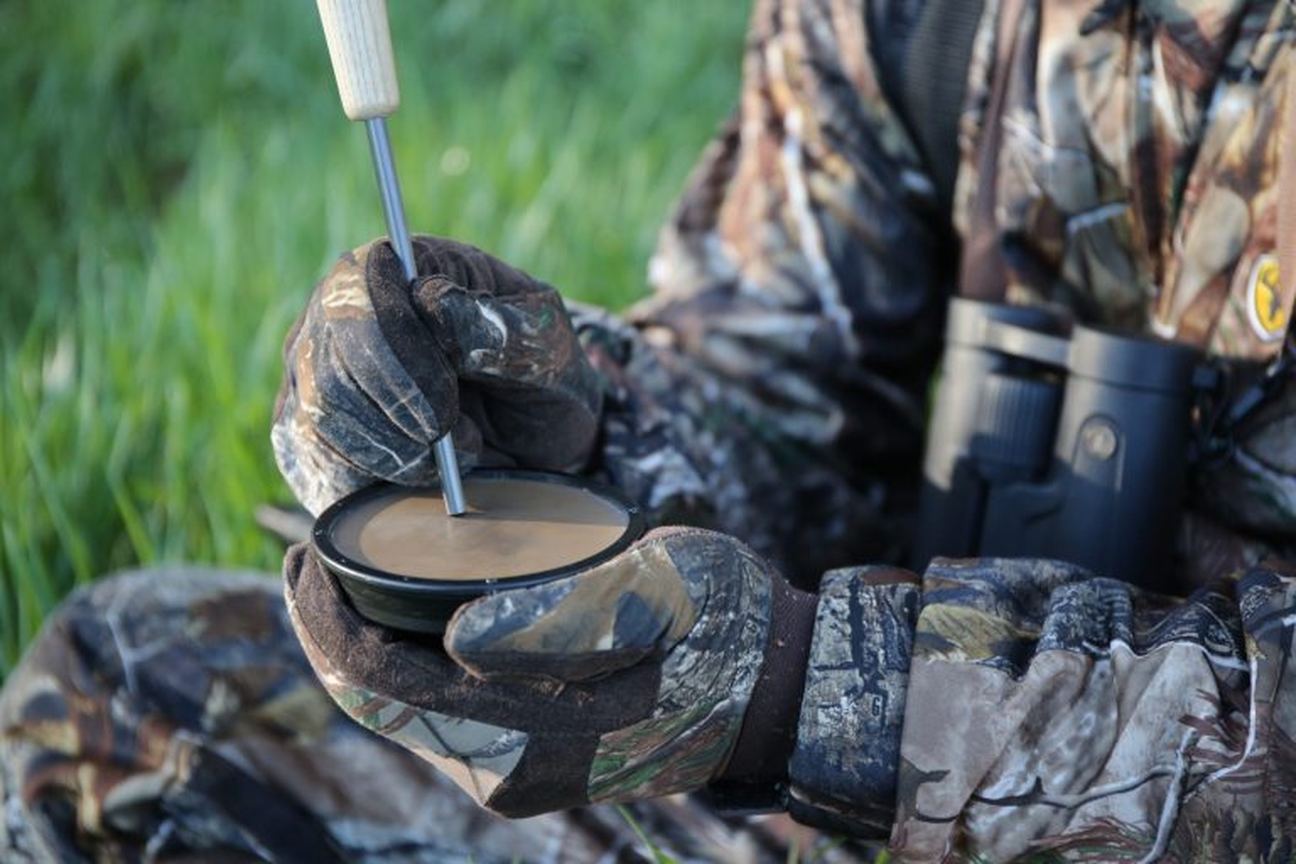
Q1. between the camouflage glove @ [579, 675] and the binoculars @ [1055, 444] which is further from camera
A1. the binoculars

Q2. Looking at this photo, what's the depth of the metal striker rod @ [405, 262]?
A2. 65.8 cm

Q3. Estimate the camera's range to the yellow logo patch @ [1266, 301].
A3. 73.5 cm

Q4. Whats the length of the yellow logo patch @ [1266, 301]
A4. 3.1 cm

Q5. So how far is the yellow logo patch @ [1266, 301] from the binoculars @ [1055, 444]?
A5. 9.4 cm

